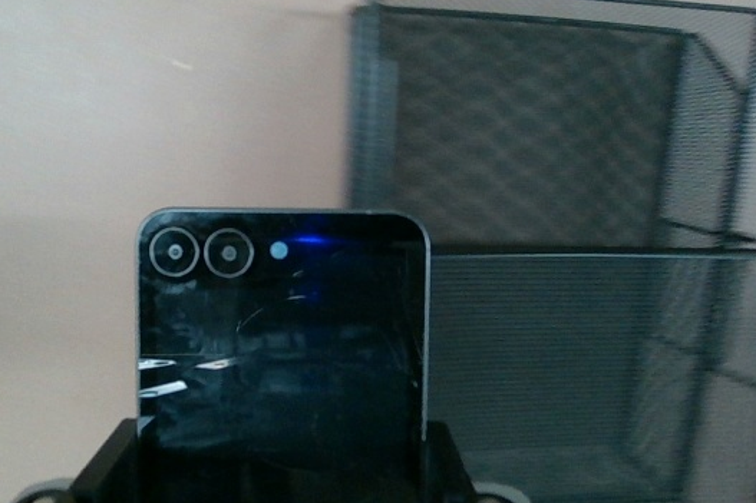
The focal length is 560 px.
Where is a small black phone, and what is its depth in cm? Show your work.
Position in the image: (281, 364)
Edges: (138, 370), (425, 373)
Apparent size = √((425 − 138)² + (373 − 370)²) = 287 px
Actual size ≈ 7.3 cm
Distance = focal length × actual size / apparent size = 560 × 7.3 / 287 = 14.2 cm
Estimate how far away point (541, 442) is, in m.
0.424
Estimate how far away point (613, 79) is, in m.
0.387
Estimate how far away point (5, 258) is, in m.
0.362
